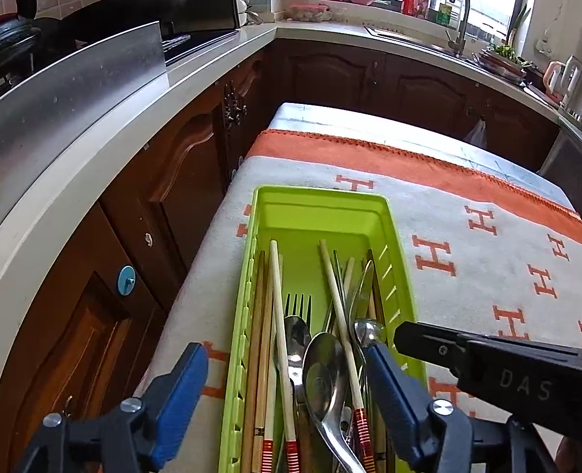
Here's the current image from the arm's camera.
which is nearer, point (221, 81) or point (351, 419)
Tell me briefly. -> Closer: point (351, 419)
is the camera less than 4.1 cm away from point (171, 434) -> No
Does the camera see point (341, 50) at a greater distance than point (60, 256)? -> Yes
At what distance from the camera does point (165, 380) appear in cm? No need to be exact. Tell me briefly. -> Roughly 8 cm from the viewpoint.
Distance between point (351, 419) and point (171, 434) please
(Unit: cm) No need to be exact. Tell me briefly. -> It's about 13 cm.
